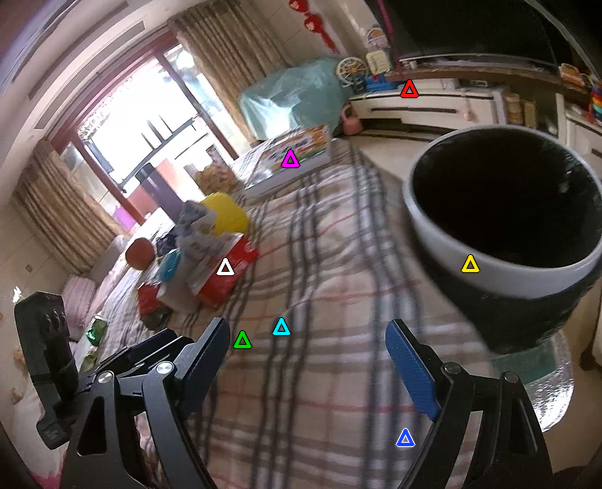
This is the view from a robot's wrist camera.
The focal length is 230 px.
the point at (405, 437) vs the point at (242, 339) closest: point at (405, 437)
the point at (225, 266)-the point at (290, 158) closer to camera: point at (225, 266)
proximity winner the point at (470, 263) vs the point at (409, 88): point at (470, 263)
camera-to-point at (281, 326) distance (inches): 6.8
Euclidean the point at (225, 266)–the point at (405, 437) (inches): 8.6
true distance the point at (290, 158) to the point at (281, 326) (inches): 11.7
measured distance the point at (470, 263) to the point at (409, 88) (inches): 60.1
